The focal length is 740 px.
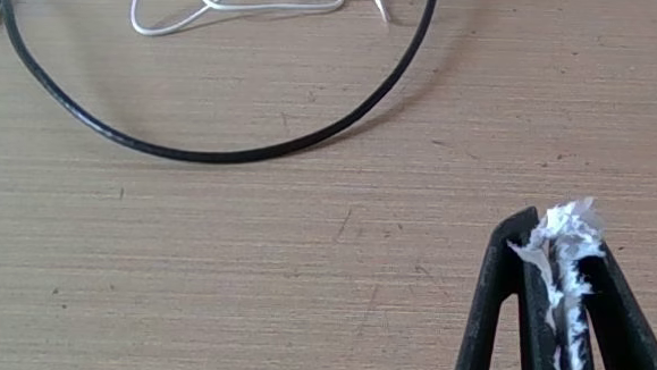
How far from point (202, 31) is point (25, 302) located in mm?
221

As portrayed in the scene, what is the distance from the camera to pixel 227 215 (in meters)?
0.37

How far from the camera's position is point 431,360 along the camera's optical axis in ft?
0.95

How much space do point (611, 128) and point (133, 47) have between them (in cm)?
29.0

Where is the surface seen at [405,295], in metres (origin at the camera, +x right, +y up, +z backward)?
(0.033, -0.048, -0.317)

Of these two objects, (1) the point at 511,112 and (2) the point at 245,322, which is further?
(1) the point at 511,112

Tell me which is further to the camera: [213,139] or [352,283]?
[213,139]

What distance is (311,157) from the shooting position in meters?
0.40

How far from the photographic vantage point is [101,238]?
36.3cm

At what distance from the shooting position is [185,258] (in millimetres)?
348

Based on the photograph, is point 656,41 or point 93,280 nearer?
point 93,280

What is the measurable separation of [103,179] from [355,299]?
0.492 ft

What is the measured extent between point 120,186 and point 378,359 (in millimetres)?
166

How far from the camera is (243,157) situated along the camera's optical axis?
396 millimetres

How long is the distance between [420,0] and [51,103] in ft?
0.76

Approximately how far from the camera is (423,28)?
18.46 inches

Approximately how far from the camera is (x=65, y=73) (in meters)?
0.48

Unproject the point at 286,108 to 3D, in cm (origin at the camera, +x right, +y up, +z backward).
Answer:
(-2.1, 4.1, -43.0)

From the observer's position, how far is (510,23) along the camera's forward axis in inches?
18.77

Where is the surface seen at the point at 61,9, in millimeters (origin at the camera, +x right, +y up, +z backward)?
(-166, 110, -538)

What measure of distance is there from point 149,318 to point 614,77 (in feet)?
0.94
